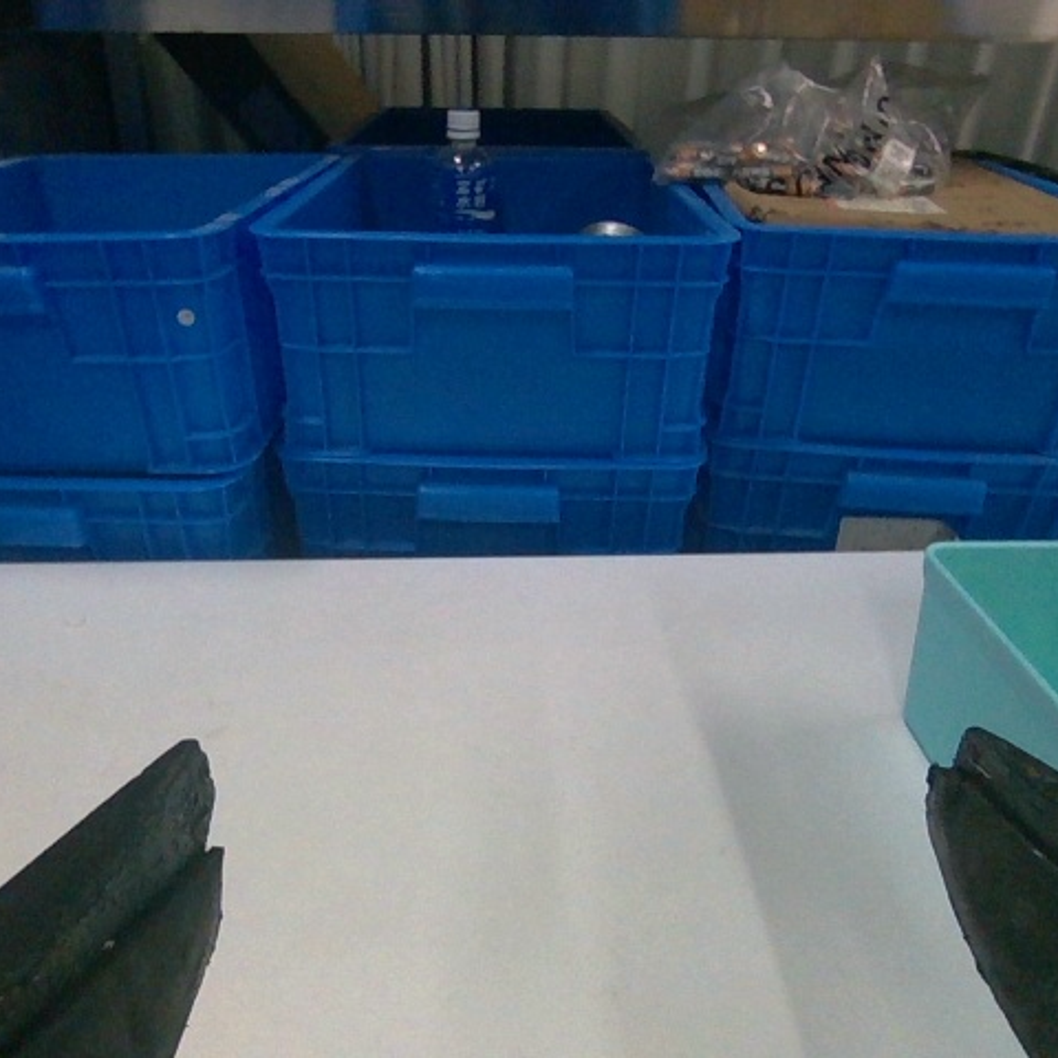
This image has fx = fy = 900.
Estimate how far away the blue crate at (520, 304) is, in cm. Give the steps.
Real size ≈ 28.4 cm
Edge pixels: (276, 304), (713, 304)
Size in the image = 713 - 276 = 437 px
Distance = focal length × real size / size in the image = 900 × 28.4 / 437 = 58.5 cm
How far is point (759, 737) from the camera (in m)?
0.459
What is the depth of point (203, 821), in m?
0.099
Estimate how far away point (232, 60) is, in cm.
124.8
